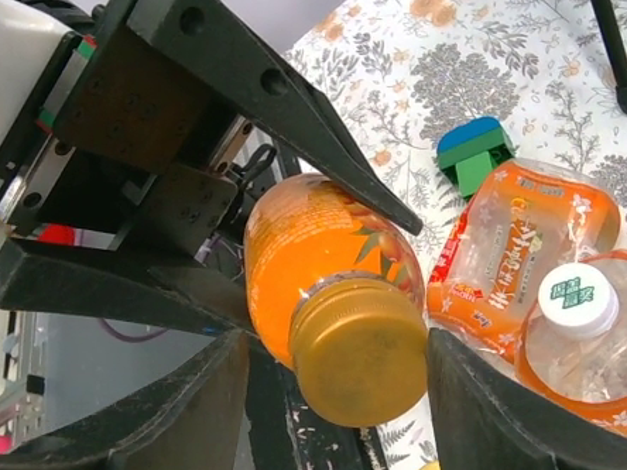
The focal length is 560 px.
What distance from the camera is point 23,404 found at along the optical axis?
2.787 feet

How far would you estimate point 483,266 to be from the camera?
1.413 feet

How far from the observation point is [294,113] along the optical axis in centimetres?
18.7

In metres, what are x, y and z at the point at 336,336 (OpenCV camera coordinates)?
(0.006, 0.027, 0.145)

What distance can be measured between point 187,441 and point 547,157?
1.539 feet

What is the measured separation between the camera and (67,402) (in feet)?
2.630

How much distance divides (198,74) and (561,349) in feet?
0.654

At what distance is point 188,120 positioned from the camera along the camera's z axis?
0.659 feet

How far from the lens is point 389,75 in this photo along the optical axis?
2.171 feet

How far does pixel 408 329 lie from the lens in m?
0.146

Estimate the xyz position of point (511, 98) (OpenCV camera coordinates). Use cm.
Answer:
(19.3, -13.3, 53.8)

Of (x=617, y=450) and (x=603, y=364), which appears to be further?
(x=603, y=364)

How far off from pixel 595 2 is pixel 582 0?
0.142 metres

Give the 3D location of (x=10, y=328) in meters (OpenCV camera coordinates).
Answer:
(-1.447, 0.448, 2.687)

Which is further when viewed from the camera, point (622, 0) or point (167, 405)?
point (622, 0)

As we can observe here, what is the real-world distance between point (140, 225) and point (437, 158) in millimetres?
363

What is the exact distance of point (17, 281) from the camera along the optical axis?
0.167 metres

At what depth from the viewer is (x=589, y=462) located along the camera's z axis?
60 millimetres

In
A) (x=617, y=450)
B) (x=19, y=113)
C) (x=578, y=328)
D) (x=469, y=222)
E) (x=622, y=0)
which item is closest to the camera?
(x=617, y=450)

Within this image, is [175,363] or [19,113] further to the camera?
[175,363]

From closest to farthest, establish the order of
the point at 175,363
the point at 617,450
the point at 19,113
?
the point at 617,450 → the point at 19,113 → the point at 175,363

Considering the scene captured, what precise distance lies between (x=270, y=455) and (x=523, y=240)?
321 millimetres

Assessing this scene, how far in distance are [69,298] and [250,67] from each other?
94mm
